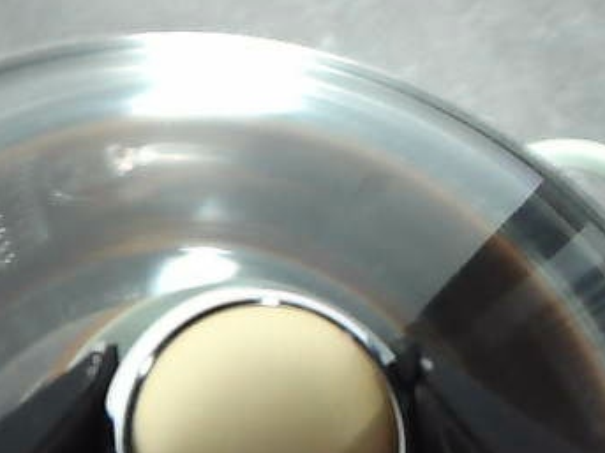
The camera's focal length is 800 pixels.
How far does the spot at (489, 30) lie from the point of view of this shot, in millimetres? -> The depth is 413 millimetres.
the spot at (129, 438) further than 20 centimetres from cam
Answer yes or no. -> No.
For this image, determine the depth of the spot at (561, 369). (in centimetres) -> That's 18.5 centimetres.
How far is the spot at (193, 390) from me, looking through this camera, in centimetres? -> Its depth is about 10.6 centimetres.
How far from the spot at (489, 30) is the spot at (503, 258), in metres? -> Around 0.255 metres, point to point.
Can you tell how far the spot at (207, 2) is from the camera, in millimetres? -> Close to 390 millimetres.
